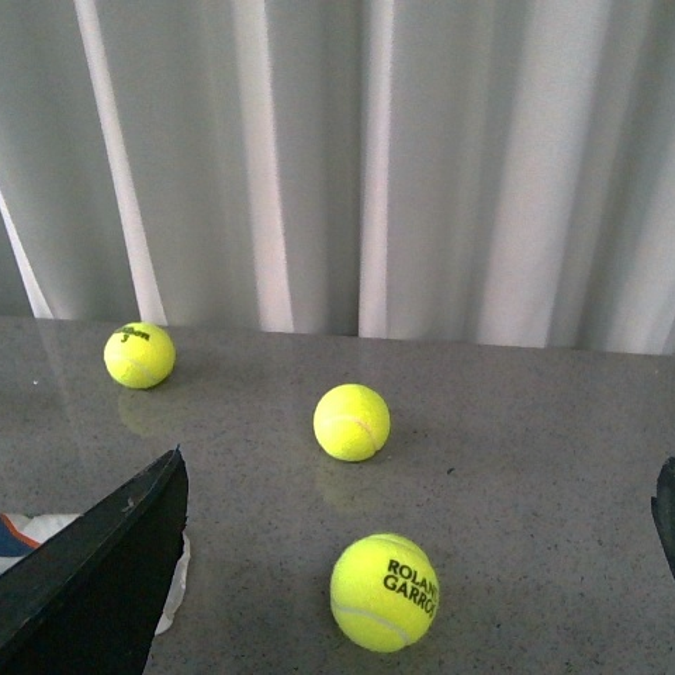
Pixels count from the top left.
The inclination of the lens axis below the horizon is 30°.
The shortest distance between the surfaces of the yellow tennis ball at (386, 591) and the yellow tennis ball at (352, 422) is 5 inches.
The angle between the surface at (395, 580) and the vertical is 59°.
